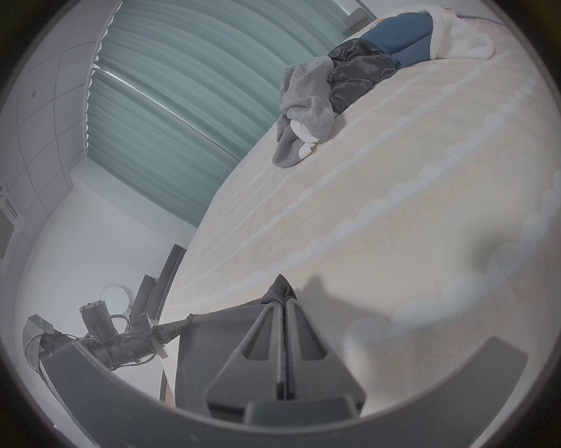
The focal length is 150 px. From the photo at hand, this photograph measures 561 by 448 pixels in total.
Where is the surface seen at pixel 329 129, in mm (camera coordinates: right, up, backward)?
(76, 145, -204)

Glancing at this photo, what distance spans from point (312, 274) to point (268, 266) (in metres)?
0.068

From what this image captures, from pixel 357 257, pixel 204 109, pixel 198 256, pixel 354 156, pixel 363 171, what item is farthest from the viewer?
pixel 204 109

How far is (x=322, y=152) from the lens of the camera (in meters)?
0.212

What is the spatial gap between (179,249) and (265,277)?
102.40 inches

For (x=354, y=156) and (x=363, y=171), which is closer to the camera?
(x=363, y=171)

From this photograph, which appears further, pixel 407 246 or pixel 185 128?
pixel 185 128

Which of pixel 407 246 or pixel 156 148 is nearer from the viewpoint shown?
pixel 407 246

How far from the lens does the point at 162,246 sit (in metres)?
2.196

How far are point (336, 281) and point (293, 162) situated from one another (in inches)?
8.66

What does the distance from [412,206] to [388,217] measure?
1.8cm

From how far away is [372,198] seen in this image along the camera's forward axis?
0.111 metres

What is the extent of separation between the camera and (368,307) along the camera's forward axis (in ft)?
0.250

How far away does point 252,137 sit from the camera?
1356 millimetres

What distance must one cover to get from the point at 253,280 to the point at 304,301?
87 mm

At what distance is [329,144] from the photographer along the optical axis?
0.209 m

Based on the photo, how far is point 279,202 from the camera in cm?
23.3

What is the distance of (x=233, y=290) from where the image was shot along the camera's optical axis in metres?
0.210

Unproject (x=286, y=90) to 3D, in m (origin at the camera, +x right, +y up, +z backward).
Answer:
(0.013, 0.297, -0.267)

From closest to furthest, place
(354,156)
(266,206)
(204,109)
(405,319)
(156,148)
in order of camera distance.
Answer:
(405,319), (354,156), (266,206), (204,109), (156,148)

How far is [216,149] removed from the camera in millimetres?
1454

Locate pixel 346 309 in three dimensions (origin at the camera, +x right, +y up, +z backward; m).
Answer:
(0.043, -0.055, -0.086)

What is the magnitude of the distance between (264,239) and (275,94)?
140.5 centimetres
